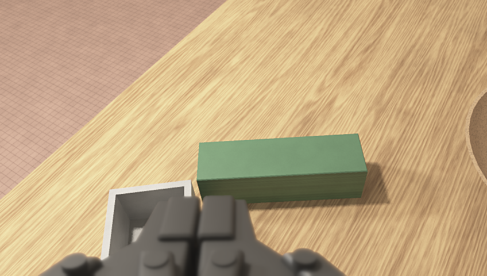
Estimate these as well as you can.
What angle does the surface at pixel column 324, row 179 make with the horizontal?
90°
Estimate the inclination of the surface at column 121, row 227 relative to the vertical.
0°
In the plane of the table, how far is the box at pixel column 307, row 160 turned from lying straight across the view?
1°
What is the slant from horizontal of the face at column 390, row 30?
0°
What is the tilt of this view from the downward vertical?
40°
